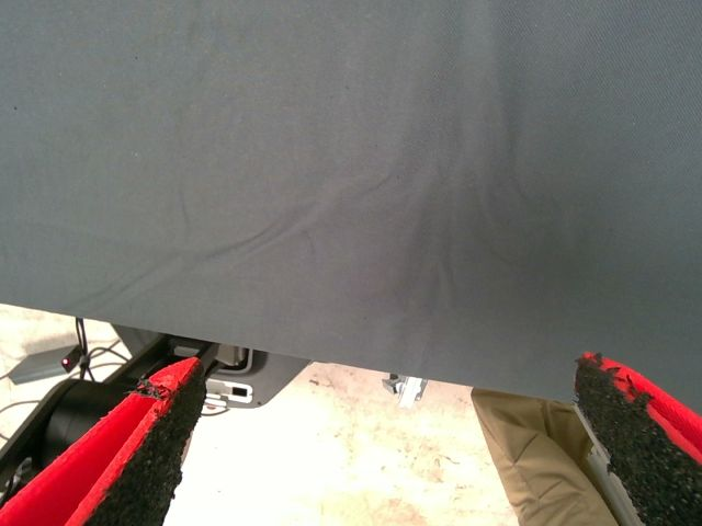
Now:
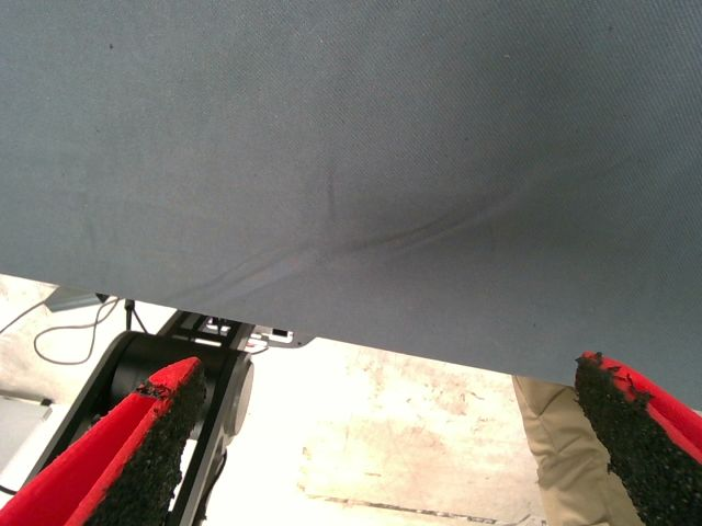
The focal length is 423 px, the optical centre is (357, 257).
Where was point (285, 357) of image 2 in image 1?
[255, 426]
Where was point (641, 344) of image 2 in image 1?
[456, 332]
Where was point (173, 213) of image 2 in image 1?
[68, 231]
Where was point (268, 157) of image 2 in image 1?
[134, 185]
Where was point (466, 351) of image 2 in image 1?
[318, 346]
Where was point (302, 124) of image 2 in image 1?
[155, 159]
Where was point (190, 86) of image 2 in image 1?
[73, 134]
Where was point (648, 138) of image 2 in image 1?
[399, 160]
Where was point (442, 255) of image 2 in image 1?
[277, 259]
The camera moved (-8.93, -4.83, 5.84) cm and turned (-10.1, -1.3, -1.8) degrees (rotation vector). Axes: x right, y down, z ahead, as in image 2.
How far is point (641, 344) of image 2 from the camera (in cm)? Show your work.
Match in image 1: (456, 332)
Lens distortion: small
With the camera's turn undone = (456, 332) rotated by (10.1, 1.3, 1.8) degrees = (463, 260)
Shift in x = 463 - 641 = -178 px
Pixels from centre = 463 - 357 = 106 px
Depth = (focal length * move right - pixels from centre * move ahead) / shift = (423 * (-8.93) - 106 * 5.84) / (-178) = (-3777.39 - 619.04) / (-178) = -4396.43 / (-178) = 24.7 cm
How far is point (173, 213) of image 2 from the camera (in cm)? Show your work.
Match in image 1: (68, 231)
Lens distortion: small
With the camera's turn undone = (68, 231) rotated by (10.1, 1.3, 1.8) degrees = (76, 146)
Shift in x = 76 - 173 = -97 px
Pixels from centre = 76 - 357 = -281 px
Depth = (focal length * move right - pixels from centre * move ahead) / shift = (423 * (-8.93) - (-281) * 5.84) / (-97) = (-3777.39 - (-1641.04)) / (-97) = -2136.35 / (-97) = 22.0 cm
